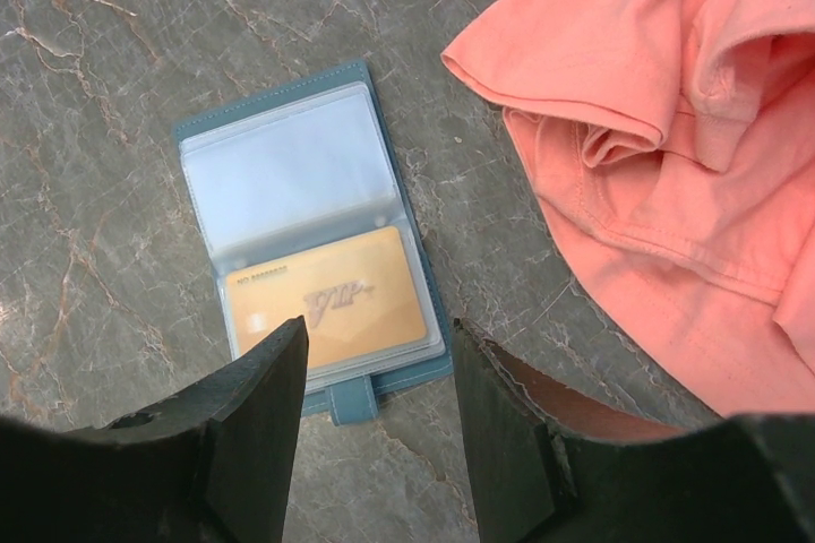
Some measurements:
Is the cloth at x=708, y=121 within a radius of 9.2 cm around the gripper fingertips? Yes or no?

no

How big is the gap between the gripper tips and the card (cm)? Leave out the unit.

7.9

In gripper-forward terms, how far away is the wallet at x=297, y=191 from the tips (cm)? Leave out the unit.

9.3

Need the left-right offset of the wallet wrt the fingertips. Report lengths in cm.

left by 3.9

